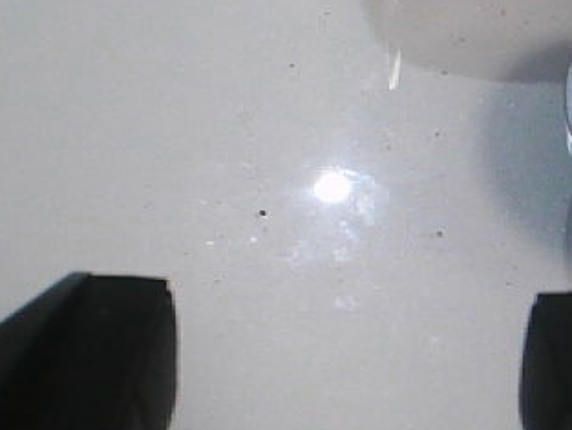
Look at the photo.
By my estimate, pixel (320,8) is 0.456 metres from the camera.
The camera is separated from pixel (523,37) by 0.436 metres.
From the lens, pixel (311,255) is about 0.386 metres away.
Between pixel (514,32) and pixel (355,368), the one lying at greater depth is pixel (514,32).
The distance from the camera to pixel (227,301) is 0.379 metres.
The 3D distance between pixel (320,8) and pixel (311,255) comes to 0.142 metres.
The camera sees pixel (127,240) at a depth of 0.398 metres.
The 3D distance between pixel (227,301) and pixel (127,240) comes to 0.054 metres.
